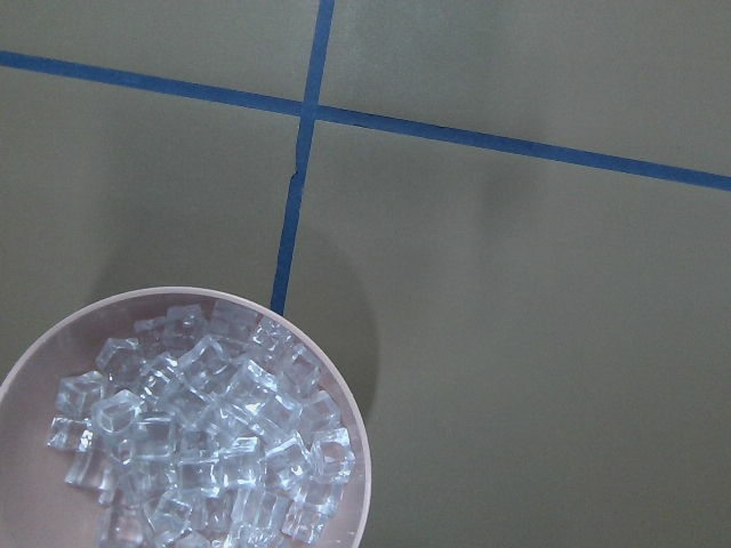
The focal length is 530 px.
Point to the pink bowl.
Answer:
[355, 457]

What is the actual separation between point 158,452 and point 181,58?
255 mm

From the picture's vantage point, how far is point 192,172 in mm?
361

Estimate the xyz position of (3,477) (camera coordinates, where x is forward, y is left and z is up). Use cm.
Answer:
(28.0, 19.4, -11.0)

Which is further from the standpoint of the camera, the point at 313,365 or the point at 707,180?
the point at 707,180

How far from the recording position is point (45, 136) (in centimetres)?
35.6

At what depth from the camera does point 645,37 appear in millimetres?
371

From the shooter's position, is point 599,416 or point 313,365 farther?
point 599,416

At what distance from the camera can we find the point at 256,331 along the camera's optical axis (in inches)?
11.85

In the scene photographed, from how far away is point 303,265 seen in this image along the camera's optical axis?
0.367m

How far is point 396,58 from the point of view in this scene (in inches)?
14.33

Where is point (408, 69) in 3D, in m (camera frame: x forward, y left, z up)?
(0.365, -0.029, 0.140)

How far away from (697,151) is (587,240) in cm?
10.1

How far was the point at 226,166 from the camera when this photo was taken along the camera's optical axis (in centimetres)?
36.2

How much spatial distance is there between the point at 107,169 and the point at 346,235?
168mm

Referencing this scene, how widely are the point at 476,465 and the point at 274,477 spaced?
5.85 inches

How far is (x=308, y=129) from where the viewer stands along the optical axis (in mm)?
363
